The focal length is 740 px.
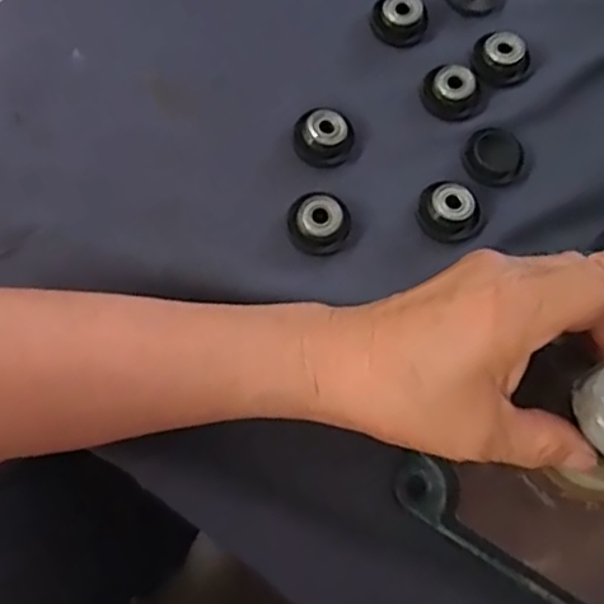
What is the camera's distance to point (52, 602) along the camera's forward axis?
16.19 inches

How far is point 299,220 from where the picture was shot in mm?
369

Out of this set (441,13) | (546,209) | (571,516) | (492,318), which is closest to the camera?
(492,318)

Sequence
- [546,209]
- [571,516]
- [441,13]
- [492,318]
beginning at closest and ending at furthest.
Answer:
[492,318]
[571,516]
[546,209]
[441,13]

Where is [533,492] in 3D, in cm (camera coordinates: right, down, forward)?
(9.6, 7.9, 31.4)

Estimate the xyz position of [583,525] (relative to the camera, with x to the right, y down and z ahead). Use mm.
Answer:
(115, 91, 311)

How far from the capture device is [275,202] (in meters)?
0.381

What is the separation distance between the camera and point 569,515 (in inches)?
12.30

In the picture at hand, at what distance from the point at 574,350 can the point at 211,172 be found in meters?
0.195

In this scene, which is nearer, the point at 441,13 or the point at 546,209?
the point at 546,209

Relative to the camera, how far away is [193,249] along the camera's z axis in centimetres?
36.2

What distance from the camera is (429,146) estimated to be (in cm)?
40.2

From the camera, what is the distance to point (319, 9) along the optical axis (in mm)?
425

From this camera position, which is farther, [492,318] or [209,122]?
[209,122]

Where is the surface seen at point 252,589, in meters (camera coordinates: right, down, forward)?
(-0.050, 0.285, 0.748)

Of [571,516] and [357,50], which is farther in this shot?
[357,50]

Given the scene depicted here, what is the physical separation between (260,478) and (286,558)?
0.120 ft

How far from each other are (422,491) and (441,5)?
10.89 inches

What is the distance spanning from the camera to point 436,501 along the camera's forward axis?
1.089 ft

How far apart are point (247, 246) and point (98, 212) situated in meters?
0.074

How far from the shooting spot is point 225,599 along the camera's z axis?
2.436ft

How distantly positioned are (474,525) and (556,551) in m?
0.034
